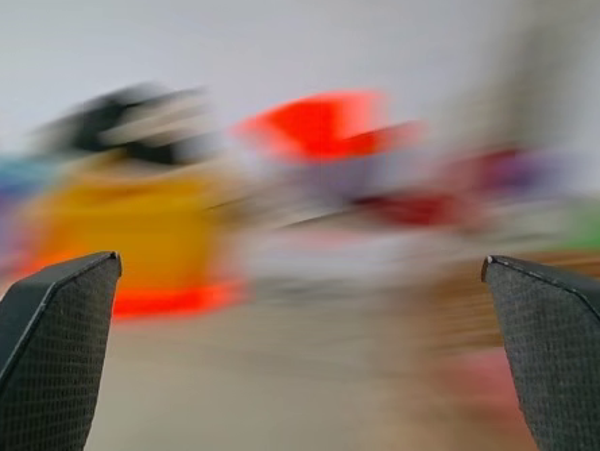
Query: Report the depth value at the spot at column 65, row 400. (Unit: metres) Round it. Just the number.
Result: 0.07
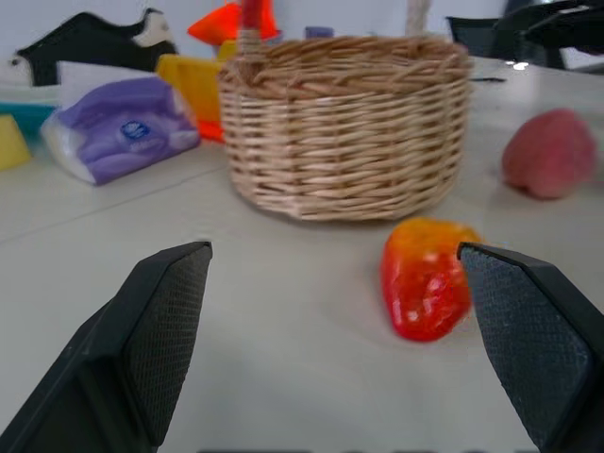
Query: Report the depth value at the spot at column 400, row 437. (Unit: metres) Round it. Just the number.
Result: 0.15
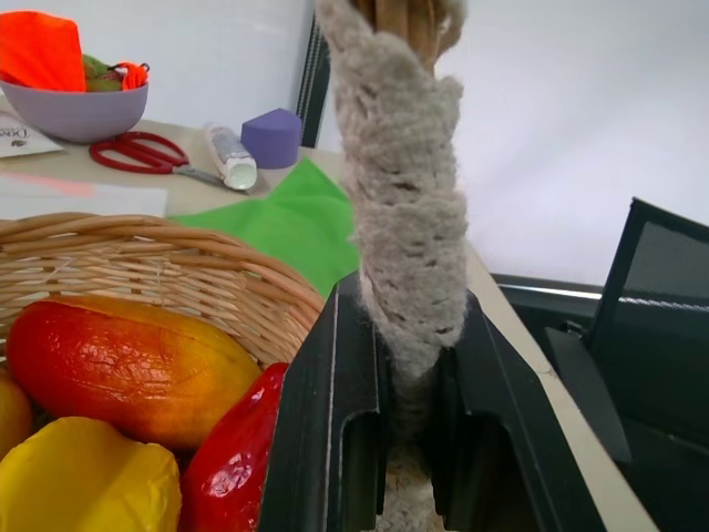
Query: Report the depth value at the spot at column 175, row 512. (Unit: metres) Round it. Just the number.
Result: 0.14
